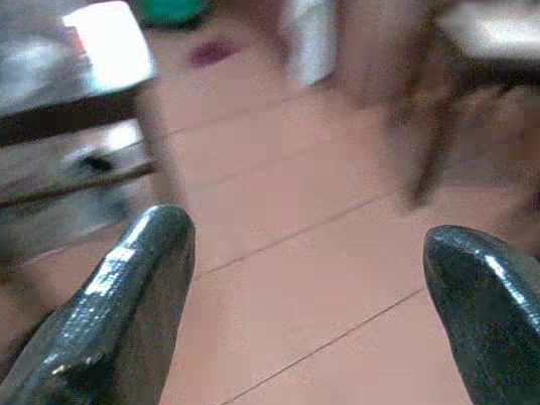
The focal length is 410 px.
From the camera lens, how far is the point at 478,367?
7.6 centimetres

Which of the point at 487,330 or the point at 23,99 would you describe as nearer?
the point at 487,330

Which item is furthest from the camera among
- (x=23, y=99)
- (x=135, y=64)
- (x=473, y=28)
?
(x=473, y=28)

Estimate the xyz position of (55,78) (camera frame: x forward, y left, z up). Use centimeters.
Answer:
(64.6, 33.0, 19.2)

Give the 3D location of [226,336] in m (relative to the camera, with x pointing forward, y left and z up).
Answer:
(0.838, 0.089, -0.275)

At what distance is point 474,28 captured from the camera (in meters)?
0.883

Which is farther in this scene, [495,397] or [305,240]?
[305,240]

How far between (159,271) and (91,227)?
3.255ft

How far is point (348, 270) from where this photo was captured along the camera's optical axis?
0.926m

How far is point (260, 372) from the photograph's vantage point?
796 millimetres

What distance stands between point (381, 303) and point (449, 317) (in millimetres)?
833

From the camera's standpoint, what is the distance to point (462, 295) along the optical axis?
8.2 cm

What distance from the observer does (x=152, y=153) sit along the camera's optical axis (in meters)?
0.817

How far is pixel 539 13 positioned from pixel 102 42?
988mm

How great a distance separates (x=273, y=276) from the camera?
3.018 feet

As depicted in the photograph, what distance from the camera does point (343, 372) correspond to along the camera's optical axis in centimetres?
78.9

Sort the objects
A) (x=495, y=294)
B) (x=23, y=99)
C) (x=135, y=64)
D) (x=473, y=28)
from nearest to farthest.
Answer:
(x=495, y=294) → (x=23, y=99) → (x=135, y=64) → (x=473, y=28)

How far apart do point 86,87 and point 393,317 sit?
729 mm

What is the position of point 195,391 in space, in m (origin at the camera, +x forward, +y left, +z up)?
(0.777, 0.140, -0.359)

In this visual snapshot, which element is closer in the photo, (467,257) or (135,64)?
(467,257)

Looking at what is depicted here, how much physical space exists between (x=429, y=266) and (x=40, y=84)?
69.3 centimetres

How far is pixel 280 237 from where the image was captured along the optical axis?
3.258ft

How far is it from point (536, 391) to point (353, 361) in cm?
80.3
